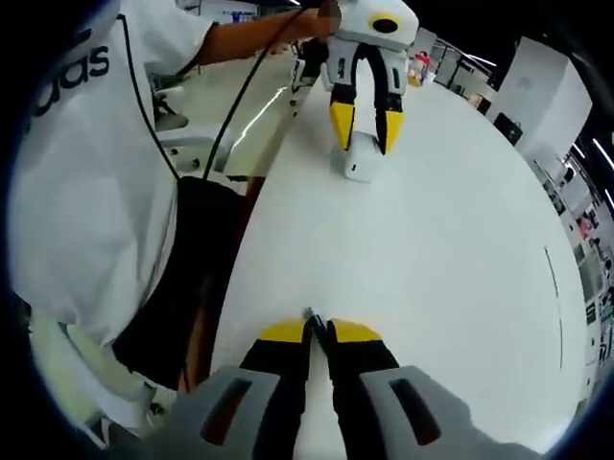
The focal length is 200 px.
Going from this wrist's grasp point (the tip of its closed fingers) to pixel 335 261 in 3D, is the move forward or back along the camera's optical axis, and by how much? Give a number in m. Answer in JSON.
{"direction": "forward", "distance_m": 0.027}

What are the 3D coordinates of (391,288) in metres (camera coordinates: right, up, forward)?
(0.058, -0.043, 0.149)

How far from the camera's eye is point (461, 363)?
117 millimetres

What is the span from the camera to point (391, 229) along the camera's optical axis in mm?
181

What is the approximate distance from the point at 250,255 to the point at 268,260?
1.4cm

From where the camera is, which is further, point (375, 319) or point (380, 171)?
point (380, 171)

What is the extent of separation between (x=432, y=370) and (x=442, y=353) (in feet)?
0.059

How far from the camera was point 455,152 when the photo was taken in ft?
1.046

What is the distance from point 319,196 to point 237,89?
281.5 cm

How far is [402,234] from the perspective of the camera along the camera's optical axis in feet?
0.589

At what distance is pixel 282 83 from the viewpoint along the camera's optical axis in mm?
2267

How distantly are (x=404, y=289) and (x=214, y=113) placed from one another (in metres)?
2.244

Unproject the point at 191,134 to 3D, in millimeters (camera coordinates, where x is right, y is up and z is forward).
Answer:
(-280, 220, 343)

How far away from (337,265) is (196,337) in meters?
0.242

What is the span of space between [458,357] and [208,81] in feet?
12.366

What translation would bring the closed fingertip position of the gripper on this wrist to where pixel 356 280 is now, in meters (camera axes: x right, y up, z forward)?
(0.017, 0.020, 0.021)

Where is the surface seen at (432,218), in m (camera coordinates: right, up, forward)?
(0.126, 0.017, 0.199)

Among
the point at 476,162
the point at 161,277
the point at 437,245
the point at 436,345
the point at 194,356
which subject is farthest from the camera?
the point at 476,162

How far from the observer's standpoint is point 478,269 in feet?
0.568

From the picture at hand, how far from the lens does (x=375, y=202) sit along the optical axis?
0.640 feet

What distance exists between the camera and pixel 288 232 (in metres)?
0.161

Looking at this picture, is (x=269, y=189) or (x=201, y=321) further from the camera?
(x=201, y=321)

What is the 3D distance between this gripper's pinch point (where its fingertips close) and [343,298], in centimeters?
1.7

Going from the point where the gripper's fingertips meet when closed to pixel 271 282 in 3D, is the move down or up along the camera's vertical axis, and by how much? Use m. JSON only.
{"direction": "up", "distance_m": 0.021}

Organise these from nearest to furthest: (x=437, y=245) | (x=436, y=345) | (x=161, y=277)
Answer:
(x=436, y=345) → (x=437, y=245) → (x=161, y=277)

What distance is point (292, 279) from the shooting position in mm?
142
